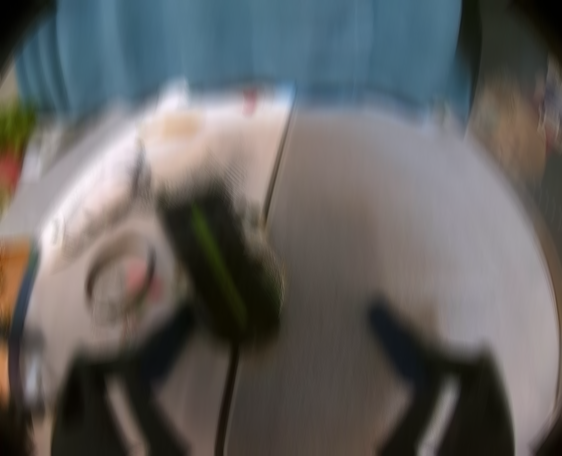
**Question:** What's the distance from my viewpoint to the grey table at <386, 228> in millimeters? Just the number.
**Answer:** 148

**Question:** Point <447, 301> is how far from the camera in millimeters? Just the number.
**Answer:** 111

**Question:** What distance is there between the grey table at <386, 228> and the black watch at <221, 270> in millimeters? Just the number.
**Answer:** 130

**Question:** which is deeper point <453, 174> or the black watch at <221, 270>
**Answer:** point <453, 174>

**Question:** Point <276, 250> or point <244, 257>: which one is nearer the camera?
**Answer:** point <244, 257>

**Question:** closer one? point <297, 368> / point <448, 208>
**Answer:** point <297, 368>

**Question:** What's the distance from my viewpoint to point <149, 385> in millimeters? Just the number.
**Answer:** 52

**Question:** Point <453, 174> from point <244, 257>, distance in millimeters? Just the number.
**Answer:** 273

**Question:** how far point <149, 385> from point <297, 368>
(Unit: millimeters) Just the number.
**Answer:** 71

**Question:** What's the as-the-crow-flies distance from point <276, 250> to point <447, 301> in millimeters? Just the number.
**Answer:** 124

